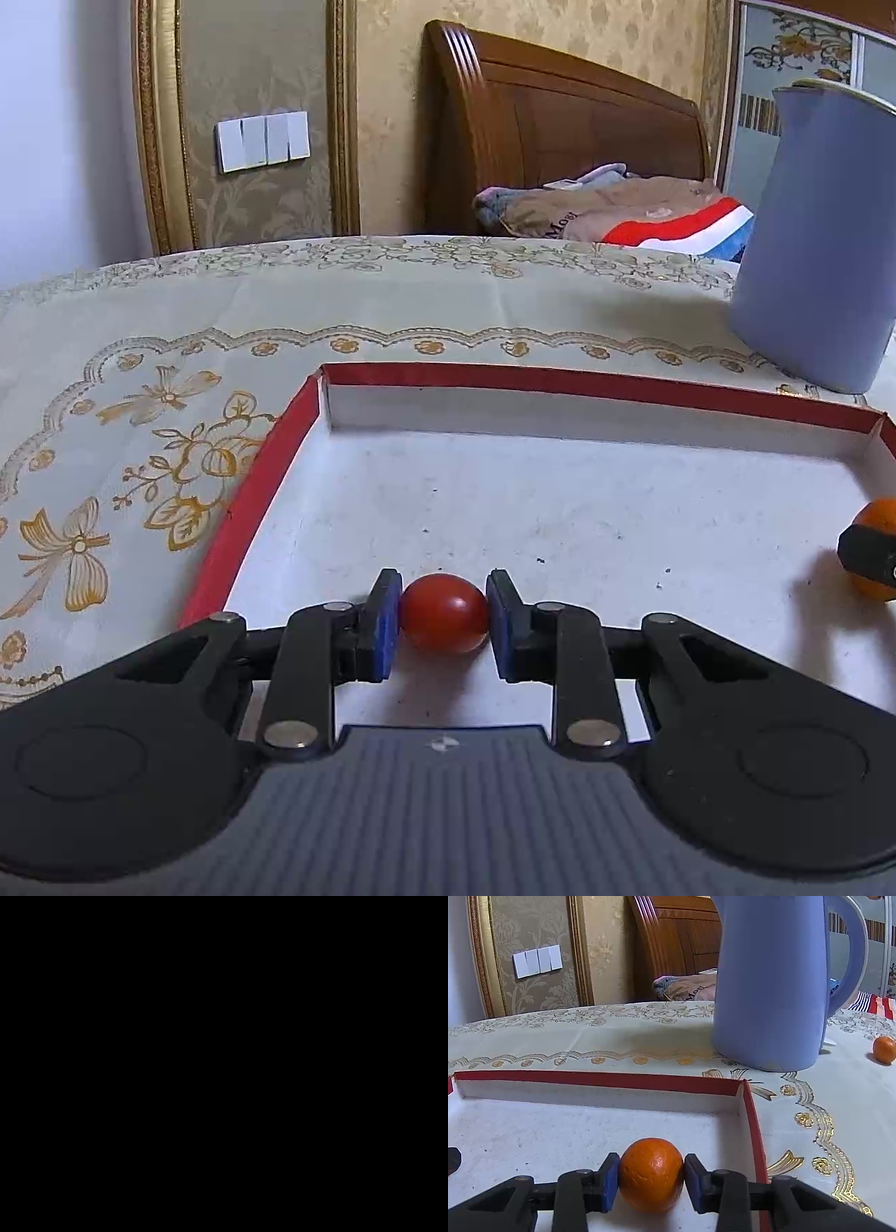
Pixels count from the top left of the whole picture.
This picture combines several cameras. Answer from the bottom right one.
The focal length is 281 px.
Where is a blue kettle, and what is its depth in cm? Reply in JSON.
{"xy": [772, 977], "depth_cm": 26.4}
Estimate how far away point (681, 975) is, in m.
1.155
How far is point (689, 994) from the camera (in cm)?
95.5
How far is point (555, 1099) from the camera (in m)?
0.263
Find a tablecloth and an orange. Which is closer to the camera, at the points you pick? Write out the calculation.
Tablecloth: pixel (866, 1116), depth ≈ 22.0 cm
Orange: pixel (651, 1179), depth ≈ 12.4 cm
Compare the depths: 12.4 < 22.0
Answer: orange
